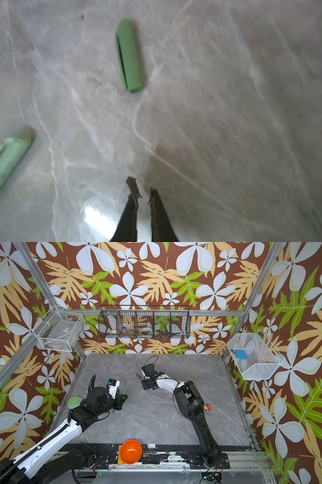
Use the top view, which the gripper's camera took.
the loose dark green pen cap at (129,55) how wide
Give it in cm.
2
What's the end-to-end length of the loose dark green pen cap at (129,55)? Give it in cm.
6
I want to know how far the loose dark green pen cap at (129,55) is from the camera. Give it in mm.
114
